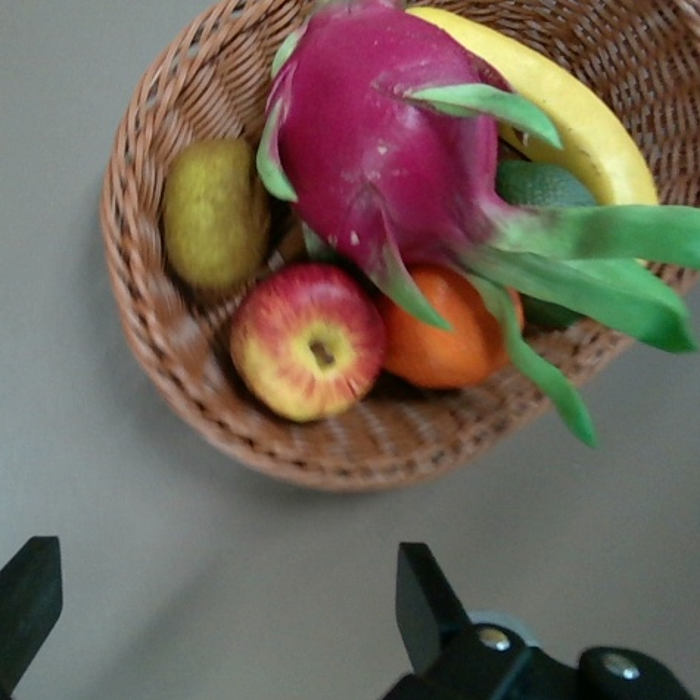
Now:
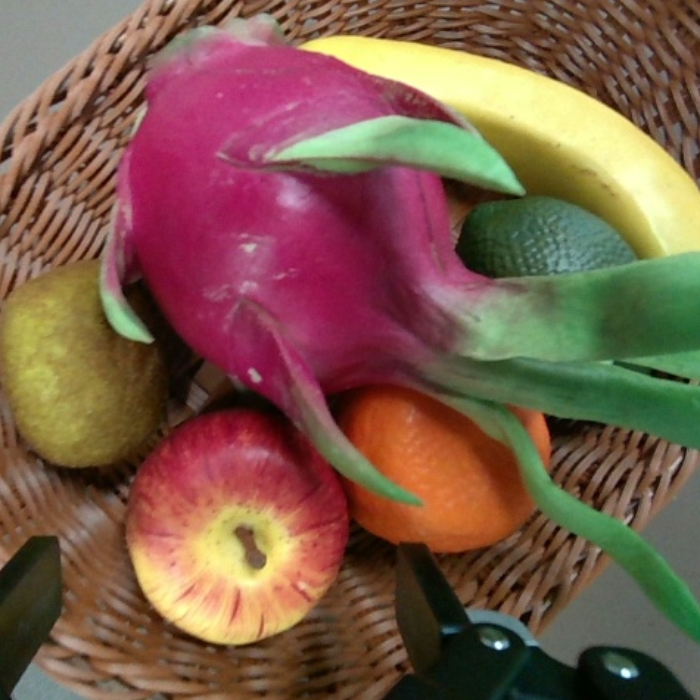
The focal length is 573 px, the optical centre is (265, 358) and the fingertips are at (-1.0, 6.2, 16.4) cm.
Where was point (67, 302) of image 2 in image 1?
[229, 163]
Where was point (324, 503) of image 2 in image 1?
[377, 333]
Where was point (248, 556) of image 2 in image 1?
[320, 359]
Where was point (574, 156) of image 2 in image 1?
[578, 140]
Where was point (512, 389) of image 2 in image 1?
[516, 274]
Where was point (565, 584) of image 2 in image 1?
[510, 422]
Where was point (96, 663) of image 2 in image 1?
[207, 412]
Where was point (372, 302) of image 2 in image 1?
[443, 204]
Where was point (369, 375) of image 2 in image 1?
[423, 255]
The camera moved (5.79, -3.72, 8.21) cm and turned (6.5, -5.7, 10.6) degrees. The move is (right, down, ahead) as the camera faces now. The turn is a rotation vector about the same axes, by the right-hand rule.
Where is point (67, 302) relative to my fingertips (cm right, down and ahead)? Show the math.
Same point in image 1: (229, 163)
Lens distortion: small
With the camera's turn undone = (229, 163) rotated by (-6.5, 5.7, -10.6) degrees = (258, 238)
Parallax in x = 258 − 67 = 191 px
Pixels from centre = 258 − 265 = -7 px
Depth = (focal length × move right − pixels from centre × move ahead) / parallax = (573 × 5.79 − (-7) × 8.21) / 191 = (3317.67 − (-57.47)) / 191 = 3375.14 / 191 = 17.7 cm
Right of the camera = (x − centre x) × depth / focal length = (67 − 265) × 17.7 / 573 = -6.1 cm
Down from the camera = (y − centre y) × depth / focal length = (302 − 358) × 17.7 / 573 = -1.7 cm
From the fingertips = (right, down, depth) − fingertips = (-6.1, -1.7, 17.7) − (-1.0, 6.2, 16.4) = (-5.1, -7.9, 1.3) cm
Would the fingertips close on that exact spot? no
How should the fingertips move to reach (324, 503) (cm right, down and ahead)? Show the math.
Same point in image 1: (377, 333)
Lens distortion: small
With the camera's turn undone = (377, 333) rotated by (-6.5, 5.7, -10.6) degrees = (437, 372)
Parallax in y = 372 − 503 = -131 px
Pixels from centre = 372 − 358 = 14 px
Depth = (focal length × move down − pixels from centre × move ahead) / parallax = (573 × (-3.72) − 14 × 8.21) / (-131) = (-2131.56 − 114.94) / (-131) = -2246.5 / (-131) = 17.1 cm
Right of the camera = (x − centre x) × depth / focal length = (324 − 265) × 17.1 / 573 = 1.8 cm
Down from the camera = (y − centre y) × depth / focal length = (503 − 358) × 17.1 / 573 = 4.3 cm
From the fingertips = (right, down, depth) − fingertips = (1.8, 4.3, 17.1) − (-1.0, 6.2, 16.4) = (2.8, -1.9, 0.7) cm
Would the fingertips close on that exact spot? maybe
